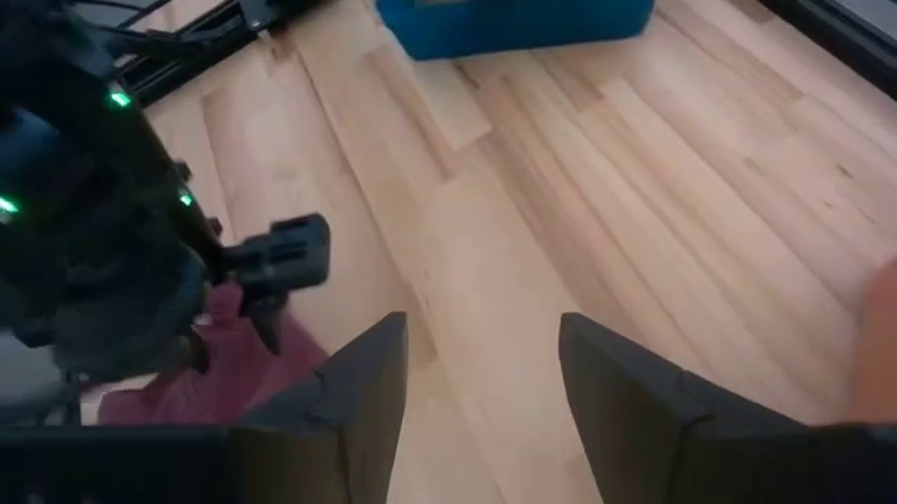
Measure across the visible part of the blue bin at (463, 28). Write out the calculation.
True size ~ 23.2 cm
Edge pixels: (391, 30), (642, 30)
Size in the image = 642 - 391 = 251 px
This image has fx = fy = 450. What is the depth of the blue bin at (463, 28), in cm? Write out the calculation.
Distance = focal length * true size / size in the image = 450 * 23.2 / 251 = 41.6 cm
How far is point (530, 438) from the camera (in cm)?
30.7
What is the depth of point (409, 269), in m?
0.383
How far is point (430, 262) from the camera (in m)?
0.380
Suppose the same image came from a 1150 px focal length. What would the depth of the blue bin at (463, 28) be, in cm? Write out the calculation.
Distance = focal length * true size / size in the image = 1150 * 23.2 / 251 = 106.3 cm
